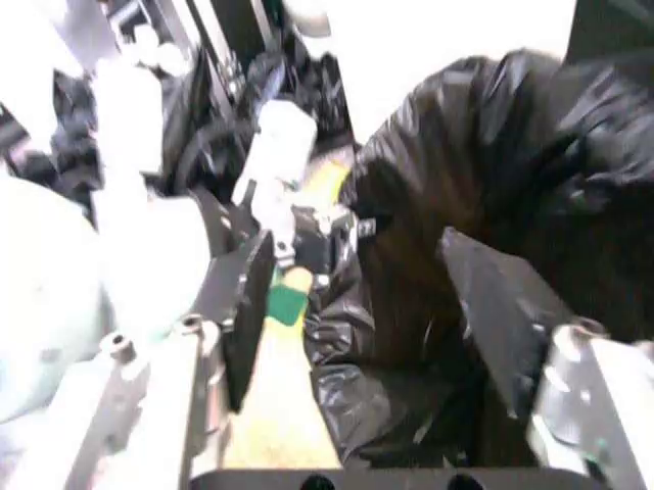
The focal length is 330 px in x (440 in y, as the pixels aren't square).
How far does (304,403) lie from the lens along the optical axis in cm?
61.7

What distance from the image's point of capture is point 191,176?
2.724 ft

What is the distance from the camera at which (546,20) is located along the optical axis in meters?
0.405

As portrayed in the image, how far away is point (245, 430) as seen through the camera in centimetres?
62.6

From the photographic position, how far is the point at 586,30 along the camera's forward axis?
327 millimetres

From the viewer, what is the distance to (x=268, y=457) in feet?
1.920

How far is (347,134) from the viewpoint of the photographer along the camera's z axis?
0.929 m

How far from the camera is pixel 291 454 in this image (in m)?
0.575
